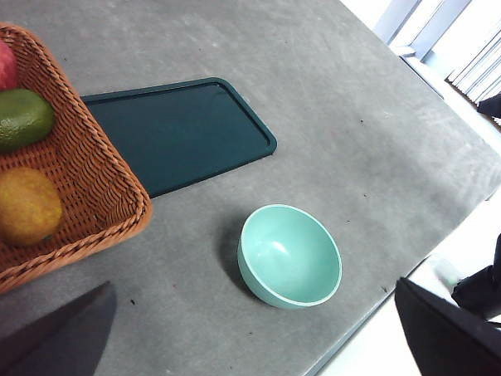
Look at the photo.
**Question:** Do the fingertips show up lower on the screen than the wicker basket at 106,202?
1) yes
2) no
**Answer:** 1)

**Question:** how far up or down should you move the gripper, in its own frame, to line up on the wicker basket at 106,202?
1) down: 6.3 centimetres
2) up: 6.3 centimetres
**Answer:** 1)

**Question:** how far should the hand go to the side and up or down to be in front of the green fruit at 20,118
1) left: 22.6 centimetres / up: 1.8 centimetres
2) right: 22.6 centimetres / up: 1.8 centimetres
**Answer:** 1)

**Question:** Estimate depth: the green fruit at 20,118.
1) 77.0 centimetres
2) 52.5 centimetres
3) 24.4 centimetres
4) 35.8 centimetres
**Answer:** 4)

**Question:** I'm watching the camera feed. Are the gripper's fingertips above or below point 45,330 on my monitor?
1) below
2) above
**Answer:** 2)

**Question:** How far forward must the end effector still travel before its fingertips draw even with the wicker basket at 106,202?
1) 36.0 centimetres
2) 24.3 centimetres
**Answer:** 2)

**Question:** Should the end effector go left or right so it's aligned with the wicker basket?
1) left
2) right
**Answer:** 1)

